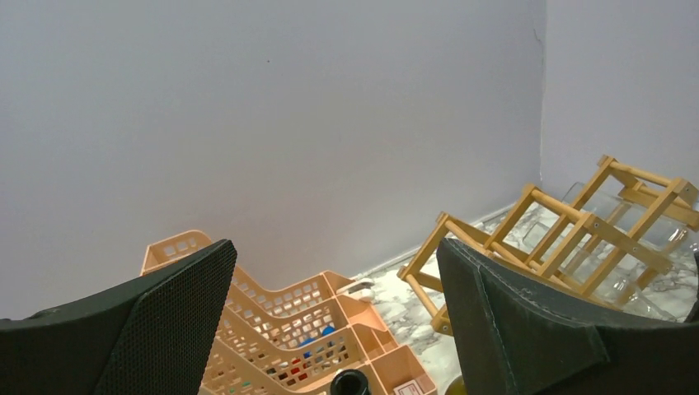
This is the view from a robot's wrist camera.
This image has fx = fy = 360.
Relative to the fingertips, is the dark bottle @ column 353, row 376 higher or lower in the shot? In the shot, the dark bottle @ column 353, row 376 appears lower than the fingertips.
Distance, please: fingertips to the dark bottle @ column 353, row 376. The distance from the fingertips to the dark bottle @ column 353, row 376 is 0.165 m.
